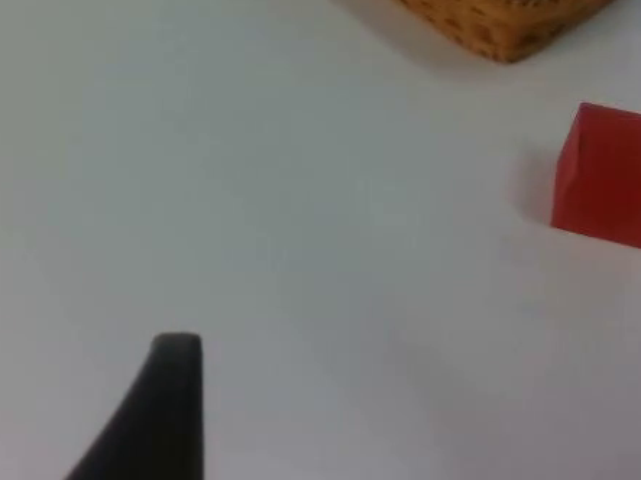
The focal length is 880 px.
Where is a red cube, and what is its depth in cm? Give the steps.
Location: (608, 177)
Opposite edges: (600, 238), (626, 112)
Span in the image = sqrt((626 - 600)**2 + (238 - 112)**2) = 129 px
True span ~ 6.7 cm
Distance = focal length * true span / span in the image = 880 * 6.7 / 129 = 45.7 cm
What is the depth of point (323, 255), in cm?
46.7
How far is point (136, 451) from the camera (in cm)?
8.3
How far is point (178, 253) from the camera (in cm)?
47.1
